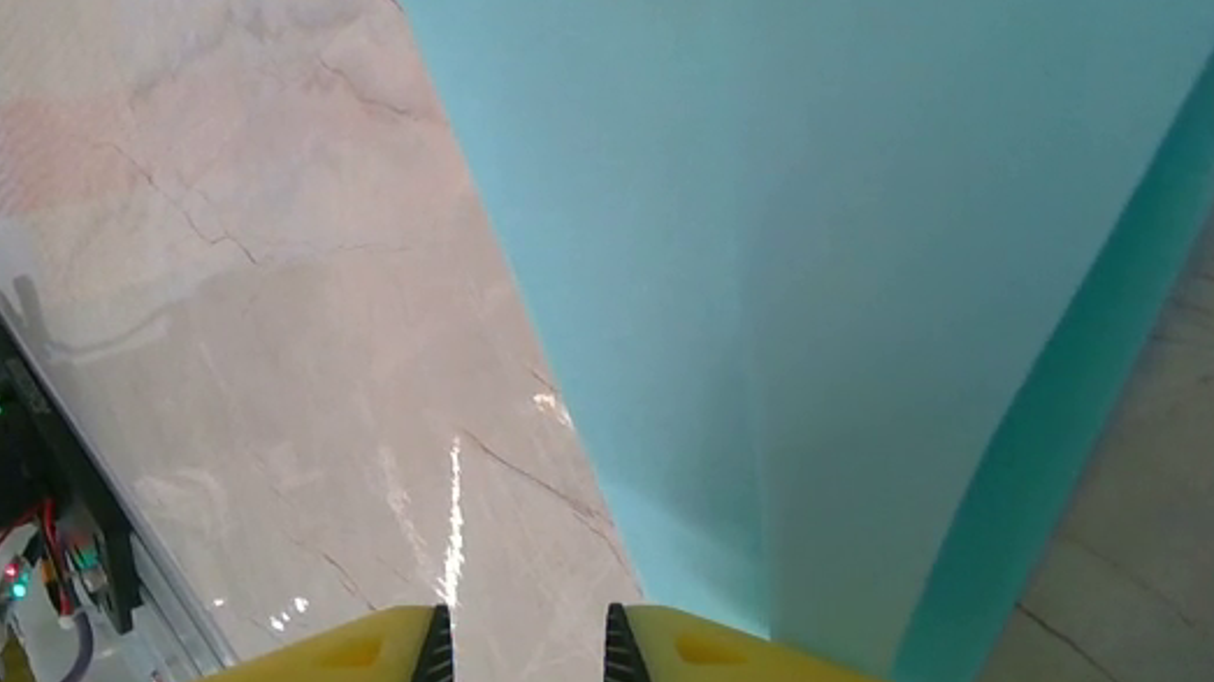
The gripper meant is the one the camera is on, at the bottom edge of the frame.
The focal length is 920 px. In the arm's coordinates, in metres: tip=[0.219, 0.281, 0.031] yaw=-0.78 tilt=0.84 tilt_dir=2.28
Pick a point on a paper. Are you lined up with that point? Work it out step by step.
Paper: at (827, 165)
Where the gripper would land if lowered vertically: (681, 548)
Gap right in the image ≈ 0.014 m
Gap up in the image ≈ 0.049 m
Image right, in the arm's axes = (cos(yaw), sin(yaw)) = (cos(-0.78), sin(-0.78)) = (0.711, -0.703)
Image up, in the arm's axes = (-sin(yaw), cos(yaw)) = (0.703, 0.711)
Move = gap right × image right + gap up × image up = 0.014 × (0.711, -0.703) + 0.049 × (0.703, 0.711) = (0.044, 0.025) m
New position = tip + move = (0.219, 0.281) + (0.044, 0.025) = (0.263, 0.306) m
Distance to move = √(0.044² + 0.025²) = 0.051 m
Lined up (within 0.02 m)? 0.051 ≥ 0.02, so no
